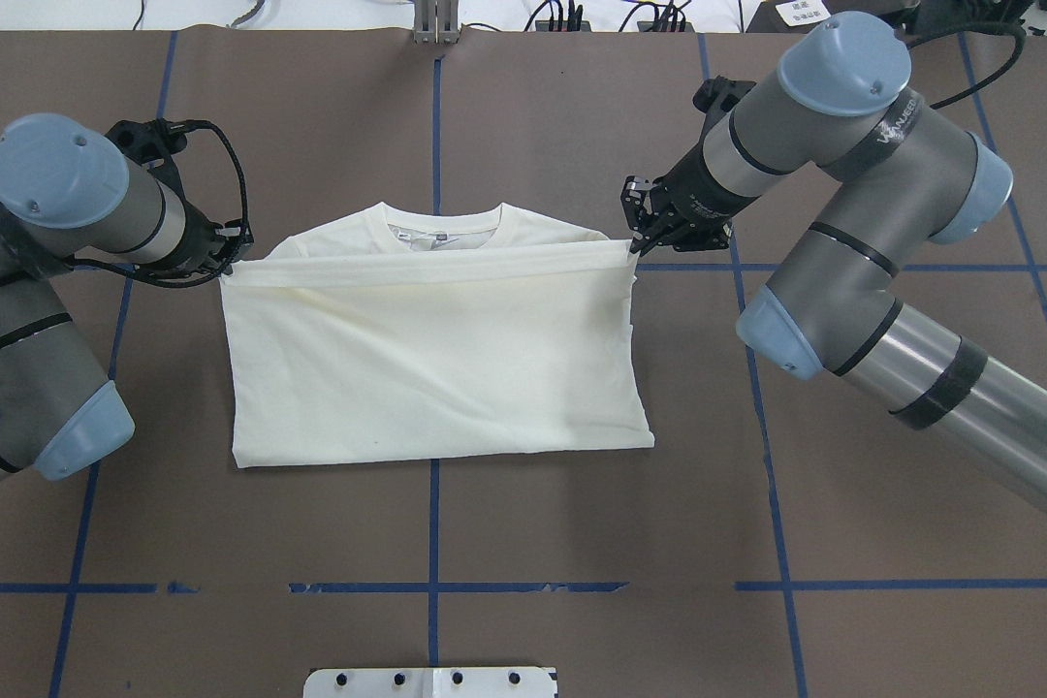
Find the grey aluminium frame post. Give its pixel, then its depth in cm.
(435, 20), 98.9 cm
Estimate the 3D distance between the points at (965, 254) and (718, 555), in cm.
54.7
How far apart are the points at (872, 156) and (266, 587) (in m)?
0.707
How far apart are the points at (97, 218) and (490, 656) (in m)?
0.574
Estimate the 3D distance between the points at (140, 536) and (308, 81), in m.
0.669
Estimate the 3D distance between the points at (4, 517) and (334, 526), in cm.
37.9
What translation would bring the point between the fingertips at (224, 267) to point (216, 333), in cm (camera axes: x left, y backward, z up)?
3.5, -7.4, -7.6
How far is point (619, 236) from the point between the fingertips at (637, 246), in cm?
14.0
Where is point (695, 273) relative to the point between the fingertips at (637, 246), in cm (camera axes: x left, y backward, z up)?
-10.8, -11.4, -1.9
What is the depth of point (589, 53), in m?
1.030
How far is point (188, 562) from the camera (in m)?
0.763
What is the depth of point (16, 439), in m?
0.482
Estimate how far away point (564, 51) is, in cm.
102.8
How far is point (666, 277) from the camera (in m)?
0.896
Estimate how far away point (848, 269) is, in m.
0.517
